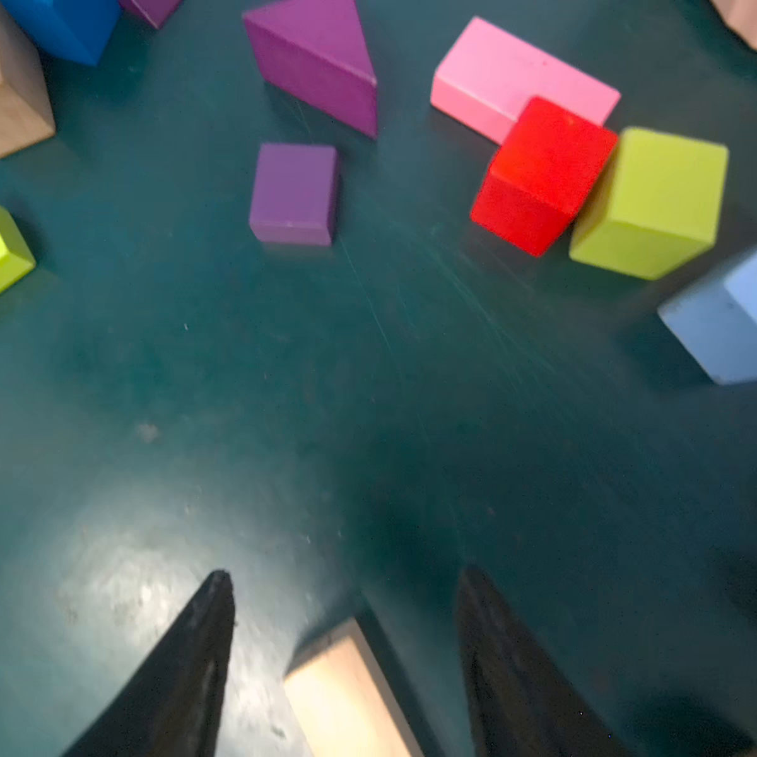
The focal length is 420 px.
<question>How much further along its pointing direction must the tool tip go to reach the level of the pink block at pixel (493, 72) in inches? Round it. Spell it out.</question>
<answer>five inches</answer>
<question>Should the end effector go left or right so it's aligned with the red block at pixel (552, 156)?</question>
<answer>right</answer>
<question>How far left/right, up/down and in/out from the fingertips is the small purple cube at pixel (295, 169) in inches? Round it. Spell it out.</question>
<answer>one inch left, three inches up, four inches forward</answer>
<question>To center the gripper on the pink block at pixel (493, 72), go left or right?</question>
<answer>right</answer>
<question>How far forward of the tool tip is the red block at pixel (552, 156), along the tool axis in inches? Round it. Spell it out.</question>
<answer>three inches</answer>
